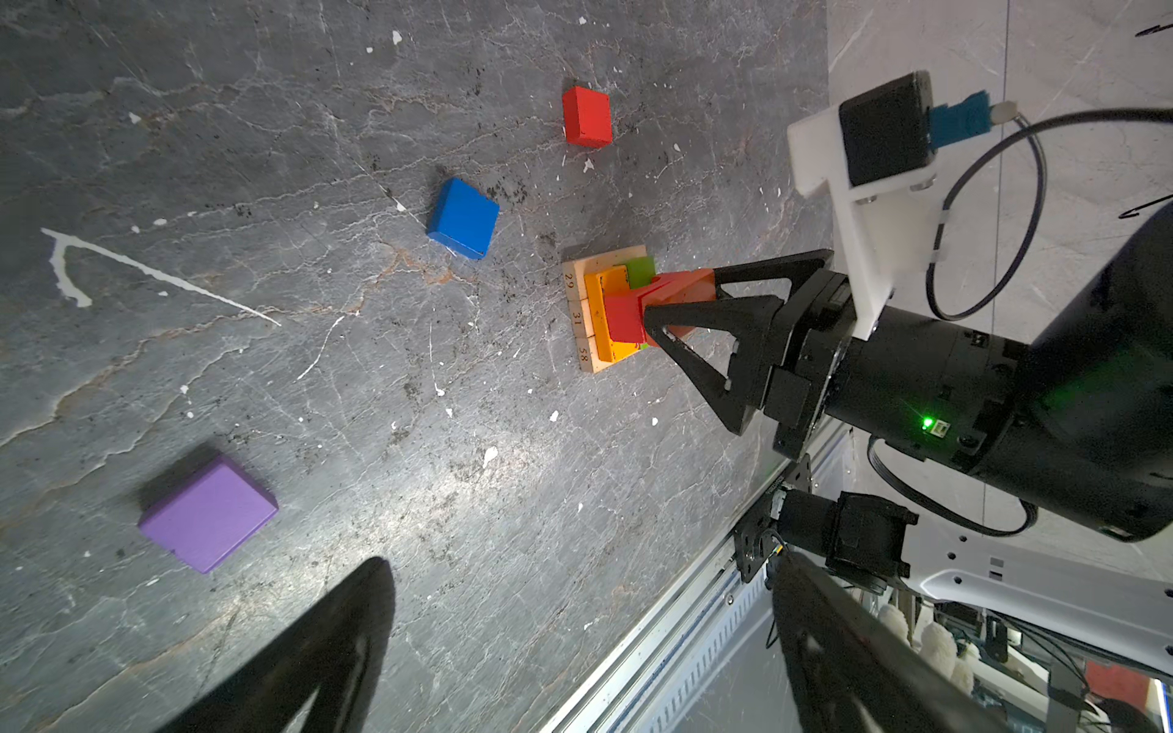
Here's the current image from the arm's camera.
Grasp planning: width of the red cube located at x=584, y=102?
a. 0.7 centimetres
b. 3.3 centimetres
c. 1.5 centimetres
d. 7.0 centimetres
b

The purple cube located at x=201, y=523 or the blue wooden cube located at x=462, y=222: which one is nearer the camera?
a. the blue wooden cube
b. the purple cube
b

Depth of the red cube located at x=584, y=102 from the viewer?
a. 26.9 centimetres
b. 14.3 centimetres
a

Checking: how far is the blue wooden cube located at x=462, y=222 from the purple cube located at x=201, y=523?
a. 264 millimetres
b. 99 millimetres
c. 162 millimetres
c

